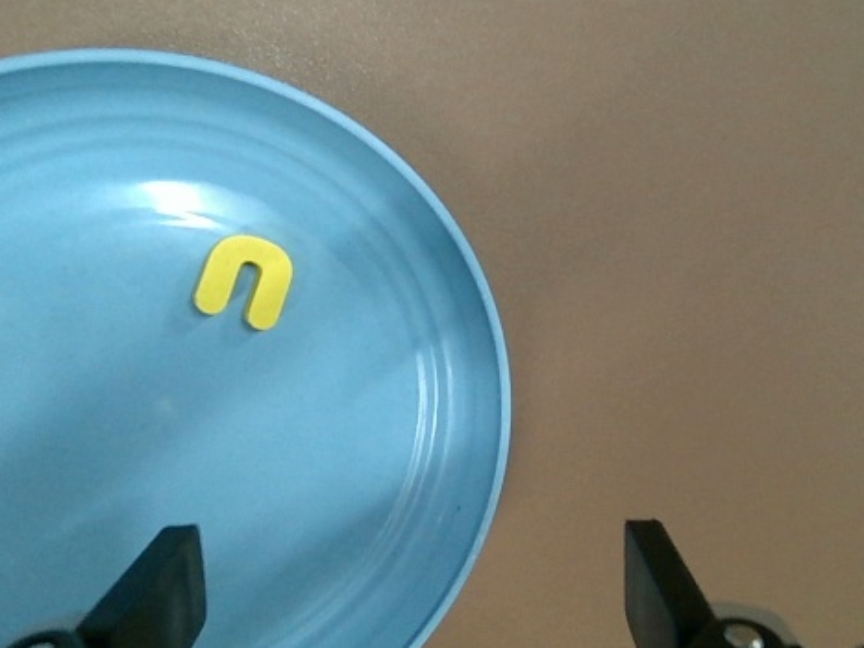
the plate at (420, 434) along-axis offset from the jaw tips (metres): 0.06
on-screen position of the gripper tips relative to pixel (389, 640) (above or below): above
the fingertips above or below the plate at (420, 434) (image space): below
